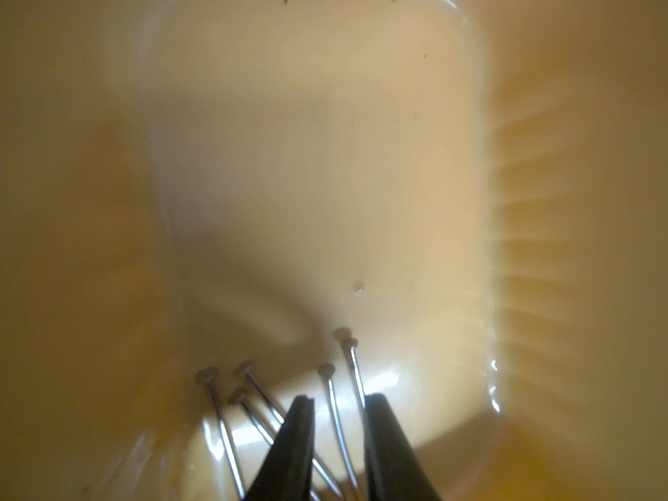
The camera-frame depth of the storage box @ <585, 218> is 97 millimeters.
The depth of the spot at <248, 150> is 96 millimeters.
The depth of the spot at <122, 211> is 80 millimeters.
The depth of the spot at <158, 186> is 88 millimeters.
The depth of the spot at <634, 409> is 91 millimeters.
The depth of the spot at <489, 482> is 128 millimeters.
